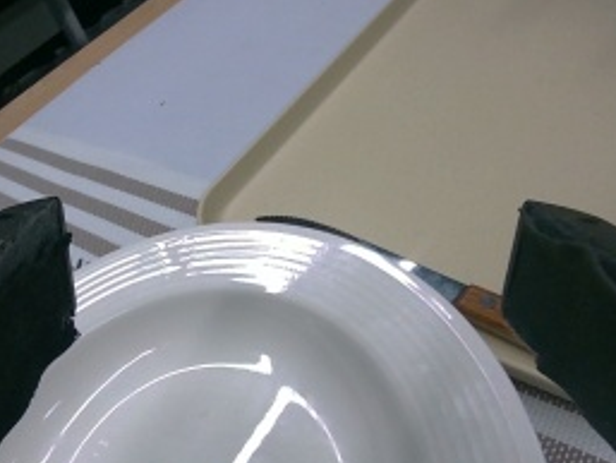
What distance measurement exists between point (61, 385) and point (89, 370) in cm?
1.2

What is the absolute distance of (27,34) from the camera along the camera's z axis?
5.484ft

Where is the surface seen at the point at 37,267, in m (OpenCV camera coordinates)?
(-0.045, 0.006, 0.081)

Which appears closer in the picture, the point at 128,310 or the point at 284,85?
the point at 128,310

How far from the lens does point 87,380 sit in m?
0.198

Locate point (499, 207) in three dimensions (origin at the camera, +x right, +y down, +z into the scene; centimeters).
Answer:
(8.3, -1.0, 23.9)

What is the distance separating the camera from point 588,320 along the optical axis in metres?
0.082

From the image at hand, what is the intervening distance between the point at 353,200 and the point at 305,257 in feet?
0.224

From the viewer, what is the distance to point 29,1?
1.649m

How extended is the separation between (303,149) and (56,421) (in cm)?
18.5

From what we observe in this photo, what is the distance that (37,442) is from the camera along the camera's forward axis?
7.13 inches

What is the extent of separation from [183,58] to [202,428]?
319mm

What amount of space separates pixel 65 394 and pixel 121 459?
0.034 metres

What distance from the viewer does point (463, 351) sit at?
0.159 metres

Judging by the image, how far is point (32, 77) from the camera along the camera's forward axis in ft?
5.656

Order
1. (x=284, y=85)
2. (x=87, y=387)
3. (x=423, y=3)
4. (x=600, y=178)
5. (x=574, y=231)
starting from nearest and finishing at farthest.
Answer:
(x=574, y=231) → (x=87, y=387) → (x=600, y=178) → (x=284, y=85) → (x=423, y=3)

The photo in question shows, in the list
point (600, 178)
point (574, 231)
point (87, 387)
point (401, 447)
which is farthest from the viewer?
point (600, 178)

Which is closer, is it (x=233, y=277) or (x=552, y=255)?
(x=552, y=255)

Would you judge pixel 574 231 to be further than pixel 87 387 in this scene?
No

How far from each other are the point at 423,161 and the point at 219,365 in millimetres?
144

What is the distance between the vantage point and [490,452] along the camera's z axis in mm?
140

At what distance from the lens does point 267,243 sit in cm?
20.7

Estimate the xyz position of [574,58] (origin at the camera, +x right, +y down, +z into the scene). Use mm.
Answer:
(145, -95, 305)
